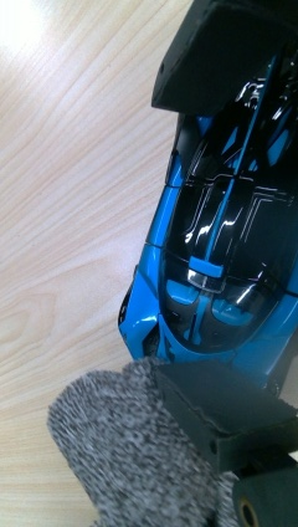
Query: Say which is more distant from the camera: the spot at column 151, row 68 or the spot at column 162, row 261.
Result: spot at column 151, row 68
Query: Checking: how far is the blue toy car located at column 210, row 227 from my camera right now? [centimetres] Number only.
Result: 8.6
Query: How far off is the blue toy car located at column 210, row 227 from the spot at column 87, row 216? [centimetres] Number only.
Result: 9.3
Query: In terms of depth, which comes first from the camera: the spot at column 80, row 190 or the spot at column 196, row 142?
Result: spot at column 196, row 142
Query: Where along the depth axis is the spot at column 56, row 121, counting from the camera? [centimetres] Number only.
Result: 17.3
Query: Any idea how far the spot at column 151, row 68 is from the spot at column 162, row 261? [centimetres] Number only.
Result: 10.4
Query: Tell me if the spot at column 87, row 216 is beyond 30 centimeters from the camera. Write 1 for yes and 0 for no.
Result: 0
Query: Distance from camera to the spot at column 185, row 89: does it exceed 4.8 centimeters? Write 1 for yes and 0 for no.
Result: 1
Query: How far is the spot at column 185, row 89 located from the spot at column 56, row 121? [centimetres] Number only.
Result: 12.8
